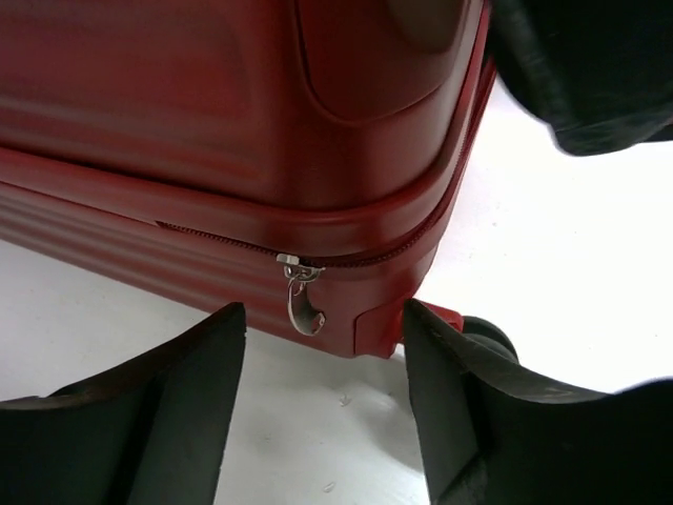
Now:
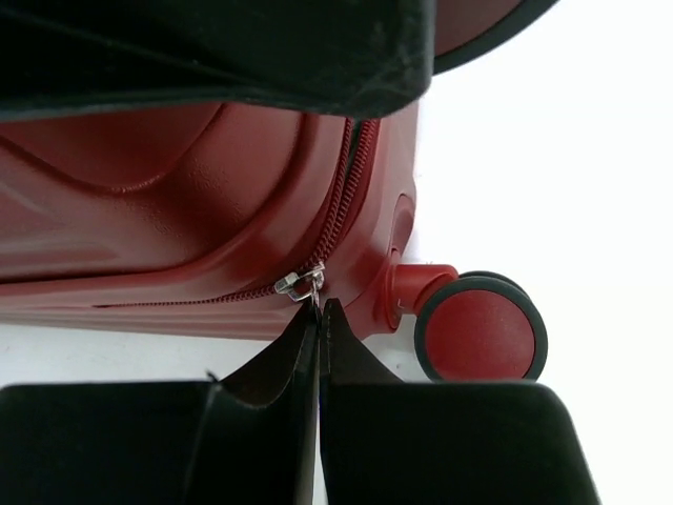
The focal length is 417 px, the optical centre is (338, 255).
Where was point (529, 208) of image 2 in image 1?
[532, 290]
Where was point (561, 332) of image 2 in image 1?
hidden
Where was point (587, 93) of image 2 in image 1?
[591, 216]
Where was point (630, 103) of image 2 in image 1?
[622, 235]
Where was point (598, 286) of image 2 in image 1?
[579, 371]
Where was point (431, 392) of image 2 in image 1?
on the gripper
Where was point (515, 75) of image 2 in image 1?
[537, 182]
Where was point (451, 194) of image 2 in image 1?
[468, 258]
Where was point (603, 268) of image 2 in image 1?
[584, 357]
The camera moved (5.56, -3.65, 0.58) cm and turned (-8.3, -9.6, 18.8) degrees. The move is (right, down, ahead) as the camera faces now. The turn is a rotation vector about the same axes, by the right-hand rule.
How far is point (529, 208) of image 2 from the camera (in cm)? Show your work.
In image 1: (532, 290)
Lens distortion: small
Corrected for the turn = (532, 290) rotated by (8.3, 9.6, -18.8) degrees = (617, 147)
Disparity in x = 617 - 529 = 88 px
Pixels from centre = 617 - 338 = 279 px
Depth = (focal length · move right - pixels from centre · move ahead) / disparity = (417 · 5.56 - 279 · 0.58) / 88 = (2318.52 - 161.82) / 88 = 2156.7 / 88 = 24.5 cm
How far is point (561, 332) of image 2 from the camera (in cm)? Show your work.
In image 1: hidden, so can't triangulate
Depth by eye ≈ 21.1 cm
